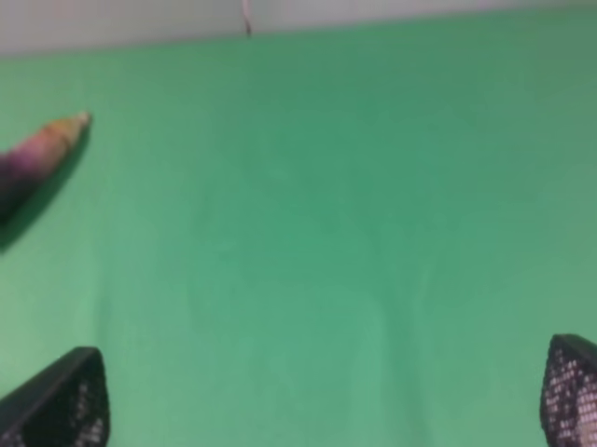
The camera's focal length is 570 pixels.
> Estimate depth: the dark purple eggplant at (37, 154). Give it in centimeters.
49.4 cm
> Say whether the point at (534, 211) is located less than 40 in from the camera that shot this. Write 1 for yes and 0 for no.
1
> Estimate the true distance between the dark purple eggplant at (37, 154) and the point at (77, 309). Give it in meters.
0.145 m
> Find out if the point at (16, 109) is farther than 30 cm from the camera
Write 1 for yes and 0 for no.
1
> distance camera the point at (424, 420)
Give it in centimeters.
38.6 cm
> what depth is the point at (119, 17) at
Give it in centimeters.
55.2 cm
